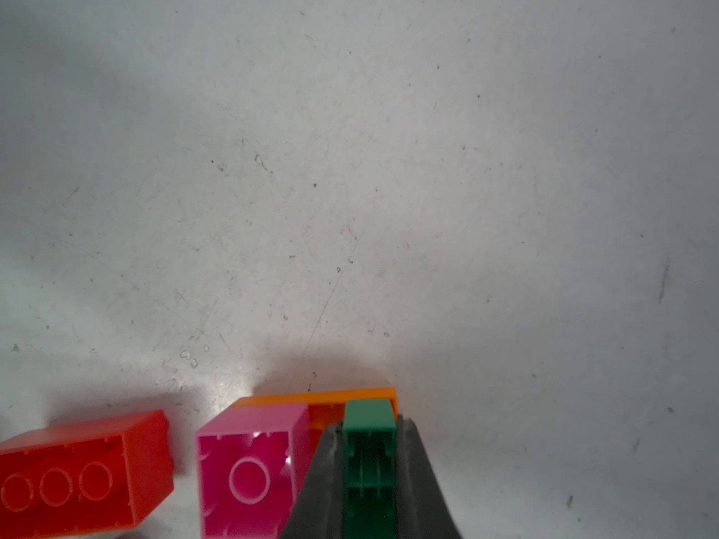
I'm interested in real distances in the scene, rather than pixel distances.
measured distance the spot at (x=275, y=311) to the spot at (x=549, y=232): 11.5 cm
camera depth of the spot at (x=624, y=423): 11.3 cm
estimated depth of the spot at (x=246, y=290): 12.9 cm
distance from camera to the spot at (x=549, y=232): 11.8 cm
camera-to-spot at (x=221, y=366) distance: 12.9 cm
